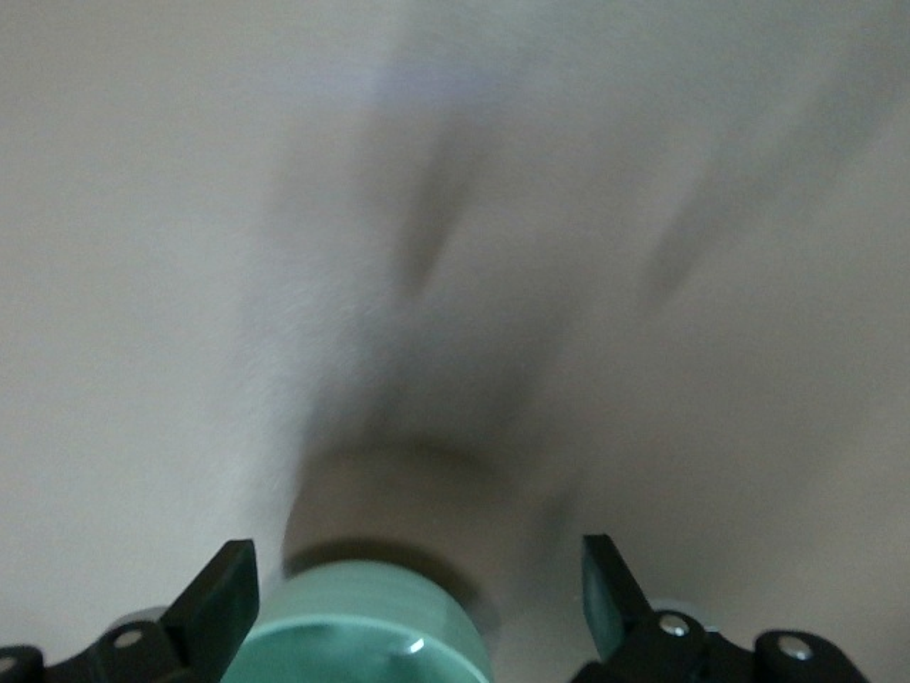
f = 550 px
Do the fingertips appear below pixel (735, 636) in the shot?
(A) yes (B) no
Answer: (B)
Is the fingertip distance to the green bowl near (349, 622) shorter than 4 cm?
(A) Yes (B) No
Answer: (B)
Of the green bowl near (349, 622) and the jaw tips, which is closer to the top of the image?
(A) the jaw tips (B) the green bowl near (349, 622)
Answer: (A)
